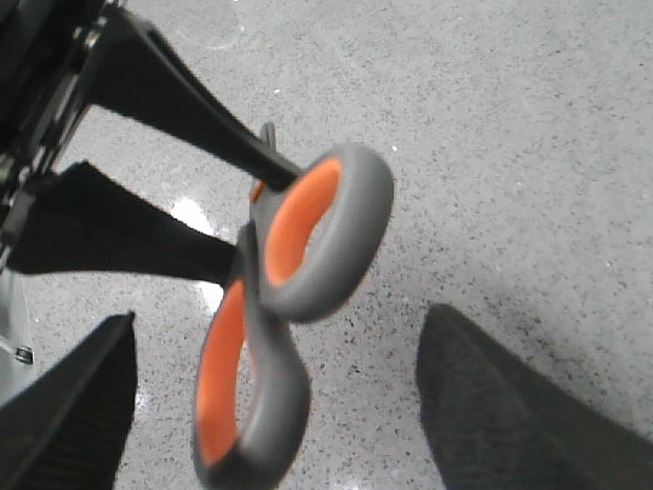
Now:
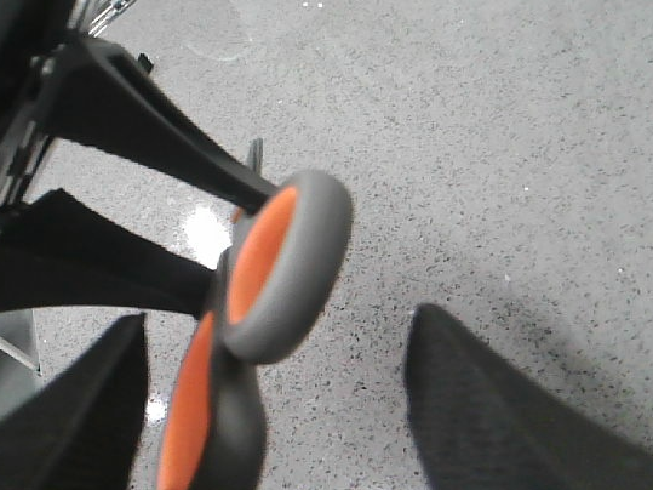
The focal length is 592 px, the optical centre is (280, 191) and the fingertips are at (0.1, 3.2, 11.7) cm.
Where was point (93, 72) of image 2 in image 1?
[137, 44]
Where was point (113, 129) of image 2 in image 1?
[149, 101]
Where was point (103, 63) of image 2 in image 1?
[144, 37]
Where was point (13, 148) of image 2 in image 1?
[48, 119]
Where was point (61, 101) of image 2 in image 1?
[102, 72]
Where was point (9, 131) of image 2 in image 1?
[52, 99]
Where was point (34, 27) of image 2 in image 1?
out of view
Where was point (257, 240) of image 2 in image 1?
[291, 211]
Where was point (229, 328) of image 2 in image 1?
[272, 289]
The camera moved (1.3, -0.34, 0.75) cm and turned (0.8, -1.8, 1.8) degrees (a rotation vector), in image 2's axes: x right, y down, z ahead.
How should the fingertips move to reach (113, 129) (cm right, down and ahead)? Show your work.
In image 1: (149, 101)
Lens distortion: small
Without the rotation = (149, 101) rotated by (-0.8, 1.8, -1.8) degrees = (166, 114)
Parallax in x = 166 - 113 = 53 px
Pixels from centre = 166 - 280 = -114 px
Depth = (focal length * move right - pixels from centre * move ahead) / parallax = (592 * 1.3 - (-114) * 0.75) / 53 = (769.6 - (-85.5)) / 53 = 855.1 / 53 = 16.1 cm
Right of the camera = (x - centre x) * depth / focal length = (113 - 280) * 16.1 / 592 = -4.5 cm
Down from the camera = (y - centre y) * depth / focal length = (129 - 191) * 16.1 / 592 = -1.7 cm
From the fingertips = (right, down, depth) - fingertips = (-4.5, -1.7, 16.1) - (0.1, 3.2, 11.7) = (-4.6, -4.9, 4.4) cm
Is that point where the fingertips would close? no
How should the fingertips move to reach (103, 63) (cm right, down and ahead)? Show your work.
In image 1: (144, 37)
Lens distortion: small
Without the rotation = (144, 37) rotated by (-0.8, 1.8, -1.8) degrees = (159, 51)
Parallax in x = 159 - 103 = 56 px
Pixels from centre = 159 - 280 = -121 px
Depth = (focal length * move right - pixels from centre * move ahead) / parallax = (592 * 1.3 - (-121) * 0.75) / 56 = (769.6 - (-90.75)) / 56 = 860.35 / 56 = 15.4 cm
Right of the camera = (x - centre x) * depth / focal length = (103 - 280) * 15.4 / 592 = -4.6 cm
Down from the camera = (y - centre y) * depth / focal length = (63 - 191) * 15.4 / 592 = -3.3 cm
From the fingertips = (right, down, depth) - fingertips = (-4.6, -3.3, 15.4) - (0.1, 3.2, 11.7) = (-4.7, -6.5, 3.7) cm
Is that point where the fingertips would close? no
